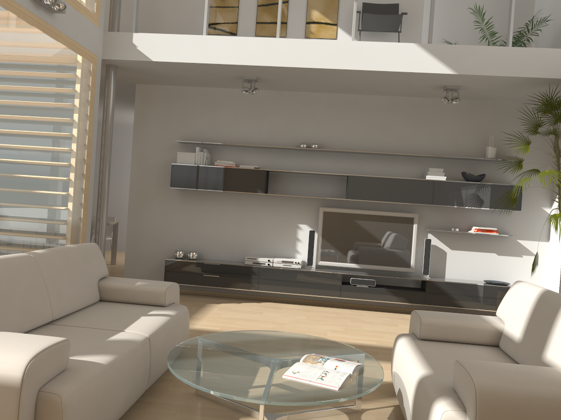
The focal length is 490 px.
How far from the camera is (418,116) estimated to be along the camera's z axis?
240 inches

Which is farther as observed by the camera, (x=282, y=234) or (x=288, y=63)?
(x=282, y=234)

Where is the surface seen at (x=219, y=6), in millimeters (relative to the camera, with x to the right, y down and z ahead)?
(-786, -2642, 6307)

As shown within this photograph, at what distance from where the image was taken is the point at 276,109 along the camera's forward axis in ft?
20.5

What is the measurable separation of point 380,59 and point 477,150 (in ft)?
6.25

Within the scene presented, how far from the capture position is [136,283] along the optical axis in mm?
3674

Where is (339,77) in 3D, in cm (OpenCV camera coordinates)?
(66, -148, 541)

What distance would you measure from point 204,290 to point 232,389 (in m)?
4.18

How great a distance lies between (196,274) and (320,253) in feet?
5.14

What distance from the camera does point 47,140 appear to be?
4408 mm

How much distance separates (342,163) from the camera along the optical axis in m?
6.18

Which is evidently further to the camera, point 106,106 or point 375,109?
point 375,109

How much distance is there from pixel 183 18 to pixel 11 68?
299cm

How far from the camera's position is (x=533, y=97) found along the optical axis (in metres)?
5.20

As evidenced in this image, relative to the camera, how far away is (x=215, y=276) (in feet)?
19.8

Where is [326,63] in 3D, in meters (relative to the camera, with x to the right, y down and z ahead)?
(0.49, -1.54, 5.10)

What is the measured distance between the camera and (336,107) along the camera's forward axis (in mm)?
6186

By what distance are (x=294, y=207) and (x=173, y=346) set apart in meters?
3.22

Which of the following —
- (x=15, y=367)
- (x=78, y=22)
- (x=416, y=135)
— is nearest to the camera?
(x=15, y=367)

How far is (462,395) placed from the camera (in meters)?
2.15

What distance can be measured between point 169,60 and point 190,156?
1.25 m

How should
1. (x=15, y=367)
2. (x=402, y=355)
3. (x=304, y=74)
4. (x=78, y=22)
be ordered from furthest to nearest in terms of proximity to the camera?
(x=304, y=74), (x=78, y=22), (x=402, y=355), (x=15, y=367)
